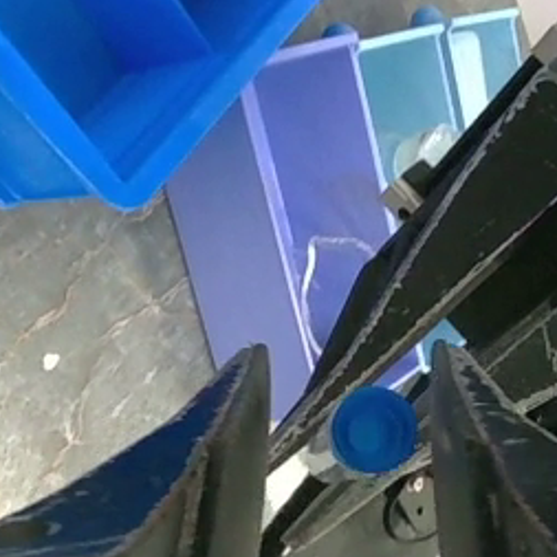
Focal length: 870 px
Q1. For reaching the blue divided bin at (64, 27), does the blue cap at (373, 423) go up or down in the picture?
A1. up

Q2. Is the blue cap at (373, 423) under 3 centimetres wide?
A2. yes

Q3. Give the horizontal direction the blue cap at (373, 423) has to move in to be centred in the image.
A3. left

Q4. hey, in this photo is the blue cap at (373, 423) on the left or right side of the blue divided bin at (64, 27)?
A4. right

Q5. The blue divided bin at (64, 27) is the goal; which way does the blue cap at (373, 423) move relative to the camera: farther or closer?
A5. farther

